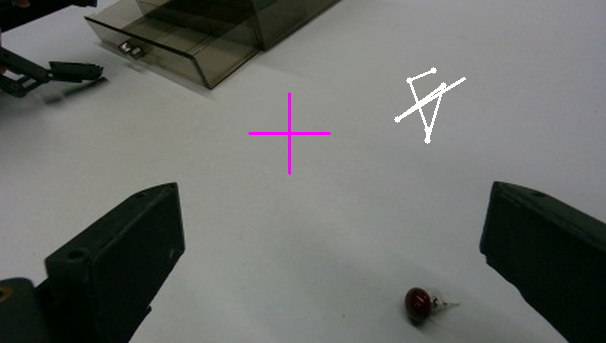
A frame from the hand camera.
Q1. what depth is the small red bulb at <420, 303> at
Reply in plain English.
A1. The z-distance from the camera to the small red bulb at <420, 303> is 0.114 m.

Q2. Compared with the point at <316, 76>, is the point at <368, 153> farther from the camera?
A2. no

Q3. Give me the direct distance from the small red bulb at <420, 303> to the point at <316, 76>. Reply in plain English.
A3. Straight-line distance, the small red bulb at <420, 303> to the point at <316, 76>: 0.179 m.

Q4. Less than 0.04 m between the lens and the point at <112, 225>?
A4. no

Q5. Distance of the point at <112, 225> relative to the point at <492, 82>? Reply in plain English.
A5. Measured point to point, the point at <492, 82> and the point at <112, 225> are 0.223 m apart.

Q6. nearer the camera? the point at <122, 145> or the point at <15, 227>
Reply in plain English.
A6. From the camera's viewpoint, the closer of the point at <122, 145> and the point at <15, 227> is the point at <15, 227>.

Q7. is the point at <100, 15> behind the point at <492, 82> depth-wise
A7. yes

